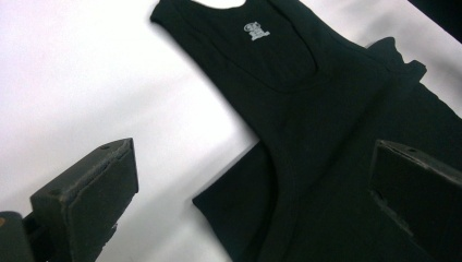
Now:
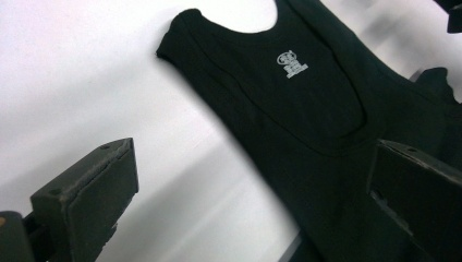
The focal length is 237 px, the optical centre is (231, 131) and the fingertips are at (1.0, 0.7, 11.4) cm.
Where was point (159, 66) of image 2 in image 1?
[152, 26]
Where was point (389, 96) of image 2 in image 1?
[339, 56]
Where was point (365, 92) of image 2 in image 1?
[318, 52]
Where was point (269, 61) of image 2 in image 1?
[237, 28]
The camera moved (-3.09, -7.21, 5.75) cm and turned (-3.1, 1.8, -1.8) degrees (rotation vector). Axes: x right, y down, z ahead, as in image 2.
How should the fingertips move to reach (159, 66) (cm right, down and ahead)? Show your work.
In image 1: (152, 26)
Lens distortion: small
Without the rotation = (152, 26) rotated by (3.1, -1.8, 1.8) degrees = (145, 6)
Parallax in y = 6 − 66 = -60 px
Pixels from centre = 6 − 131 = -125 px
Depth = (focal length × move down − pixels from centre × move ahead) ÷ parallax = (237 × (-7.21) − (-125) × 5.75) ÷ (-60) = (-1708.77 − (-718.75)) ÷ (-60) = -990.02 ÷ (-60) = 16.5 cm
Right of the camera = (x − centre x) × depth ÷ focal length = (159 − 231) × 16.5 ÷ 237 = -5.0 cm
Down from the camera = (y − centre y) × depth ÷ focal length = (66 − 131) × 16.5 ÷ 237 = -4.5 cm
Offset = (right, down, depth) − fingertips = (-5.0, -4.5, 16.5) − (1.0, 0.7, 11.4) = (-6.0, -5.2, 5.1) cm
Between the fingers? no
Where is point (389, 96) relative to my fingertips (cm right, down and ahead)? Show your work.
In image 1: (339, 56)
Lens distortion: small
Without the rotation = (339, 56) rotated by (3.1, -1.8, 1.8) degrees = (335, 46)
Parallax in x = 335 − 389 = -54 px
Pixels from centre = 335 − 231 = 104 px
Depth = (focal length × move right − pixels from centre × move ahead) ÷ parallax = (237 × (-3.09) − 104 × 5.75) ÷ (-54) = (-732.33 − 598) ÷ (-54) = -1330.33 ÷ (-54) = 24.6 cm
Right of the camera ≈ 16.6 cm
Down from the camera ≈ -3.6 cm
Offset = (right, down, depth) − fingertips = (16.6, -3.6, 24.6) − (1.0, 0.7, 11.4) = (15.6, -4.3, 13.2) cm
Between the fingers? no
